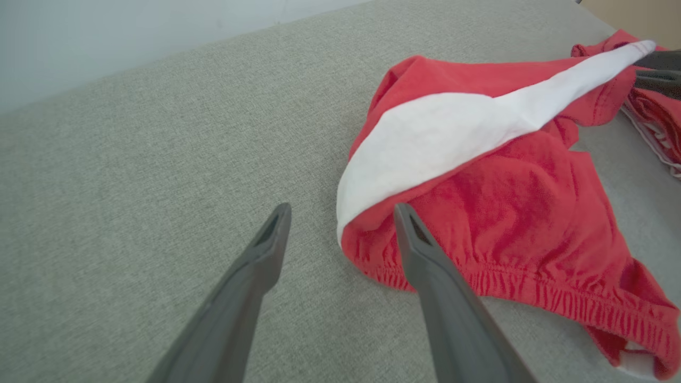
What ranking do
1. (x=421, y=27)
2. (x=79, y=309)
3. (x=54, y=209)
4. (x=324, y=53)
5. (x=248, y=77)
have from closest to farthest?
(x=79, y=309) < (x=54, y=209) < (x=248, y=77) < (x=324, y=53) < (x=421, y=27)

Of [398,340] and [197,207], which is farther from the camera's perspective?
[197,207]

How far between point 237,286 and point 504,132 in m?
0.126

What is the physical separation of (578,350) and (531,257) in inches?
2.95

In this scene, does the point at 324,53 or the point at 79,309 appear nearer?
the point at 79,309

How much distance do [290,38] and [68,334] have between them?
0.857 ft

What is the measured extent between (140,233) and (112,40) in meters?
0.300

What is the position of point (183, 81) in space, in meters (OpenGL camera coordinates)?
(-0.122, 0.080, -0.202)

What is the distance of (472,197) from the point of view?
132 millimetres

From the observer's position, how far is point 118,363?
111mm

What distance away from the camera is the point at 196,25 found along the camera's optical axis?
1.108 ft

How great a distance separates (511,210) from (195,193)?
0.564ft

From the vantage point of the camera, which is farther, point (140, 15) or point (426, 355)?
point (140, 15)

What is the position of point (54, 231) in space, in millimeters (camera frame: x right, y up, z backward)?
(-157, -26, -136)

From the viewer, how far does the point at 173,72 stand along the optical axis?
0.685 feet

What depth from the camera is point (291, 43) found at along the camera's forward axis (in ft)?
0.789

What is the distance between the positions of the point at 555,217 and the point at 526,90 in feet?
0.228

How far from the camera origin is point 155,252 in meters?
0.134

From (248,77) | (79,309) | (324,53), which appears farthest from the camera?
(324,53)

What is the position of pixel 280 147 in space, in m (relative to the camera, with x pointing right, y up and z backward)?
(-0.038, 0.024, -0.173)

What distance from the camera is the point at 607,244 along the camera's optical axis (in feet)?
0.393

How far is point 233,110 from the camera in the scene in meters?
0.187

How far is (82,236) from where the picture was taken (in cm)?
13.5
